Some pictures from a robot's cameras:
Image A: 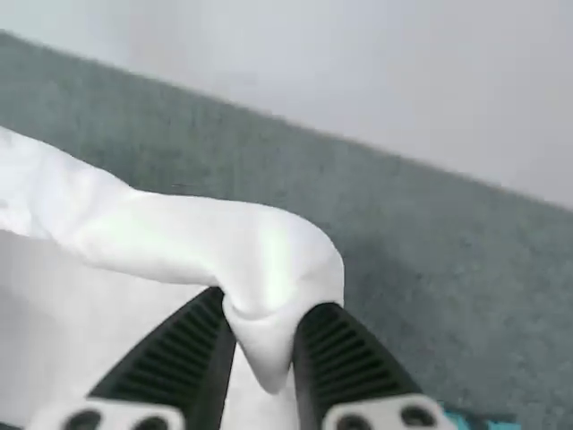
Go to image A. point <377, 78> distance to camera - 414 mm
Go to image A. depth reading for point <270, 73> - 430 mm
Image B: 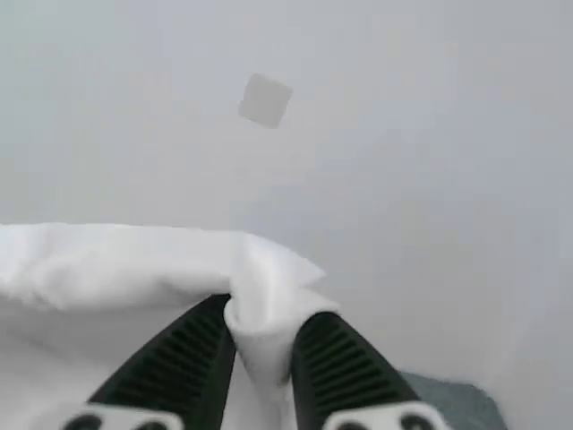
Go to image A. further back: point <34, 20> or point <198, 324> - Point <34, 20>
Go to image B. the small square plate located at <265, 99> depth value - 536 mm
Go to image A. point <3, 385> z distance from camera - 279 mm
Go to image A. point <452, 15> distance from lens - 349 mm
